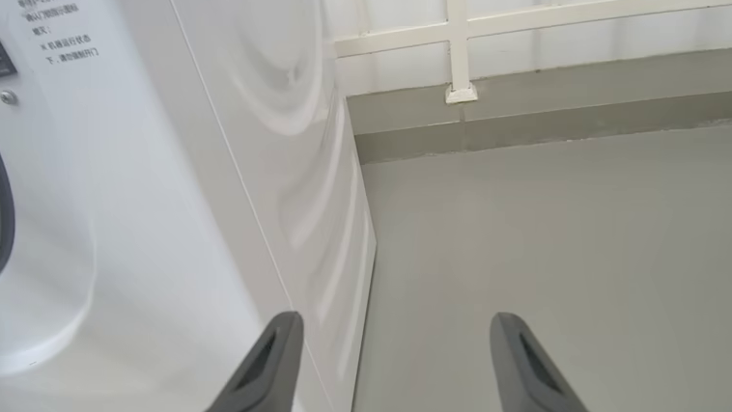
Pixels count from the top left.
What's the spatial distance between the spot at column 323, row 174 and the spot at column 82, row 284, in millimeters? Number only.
274
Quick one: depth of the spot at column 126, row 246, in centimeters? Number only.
31.4
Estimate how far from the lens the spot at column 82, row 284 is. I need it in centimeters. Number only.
35.3
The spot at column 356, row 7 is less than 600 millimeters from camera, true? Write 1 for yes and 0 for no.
0
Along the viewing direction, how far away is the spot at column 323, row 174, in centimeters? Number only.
55.3
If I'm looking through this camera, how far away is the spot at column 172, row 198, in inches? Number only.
11.4
